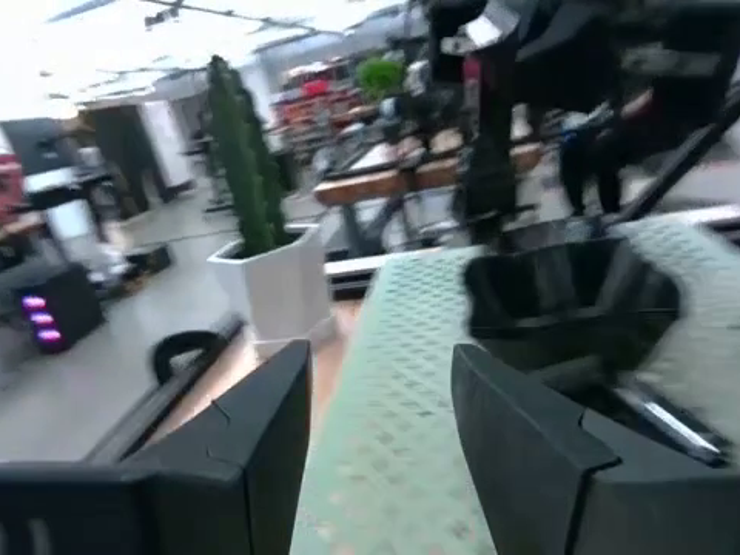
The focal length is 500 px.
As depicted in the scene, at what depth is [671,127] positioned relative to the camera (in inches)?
11.34

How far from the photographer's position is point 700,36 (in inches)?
10.15

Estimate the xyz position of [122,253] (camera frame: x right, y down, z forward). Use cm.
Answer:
(-232.3, -22.4, 455.6)

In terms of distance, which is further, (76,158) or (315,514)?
(76,158)

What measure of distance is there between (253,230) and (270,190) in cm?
5.5

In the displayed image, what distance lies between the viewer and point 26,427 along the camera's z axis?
8.223 ft

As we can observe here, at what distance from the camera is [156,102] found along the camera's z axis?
5.04m

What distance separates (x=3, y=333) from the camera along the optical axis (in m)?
3.67

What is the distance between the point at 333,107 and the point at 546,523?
5.23m

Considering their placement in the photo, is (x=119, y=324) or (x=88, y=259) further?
(x=88, y=259)

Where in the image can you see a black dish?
[563,293]

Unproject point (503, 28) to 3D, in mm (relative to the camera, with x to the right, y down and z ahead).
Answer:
(81, -152, 308)

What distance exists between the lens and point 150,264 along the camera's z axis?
15.268 ft

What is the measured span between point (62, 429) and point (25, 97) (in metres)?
3.36

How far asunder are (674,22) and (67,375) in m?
3.56

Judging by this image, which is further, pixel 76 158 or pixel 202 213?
pixel 202 213

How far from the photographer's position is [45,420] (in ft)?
8.40

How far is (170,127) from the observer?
5.25 m
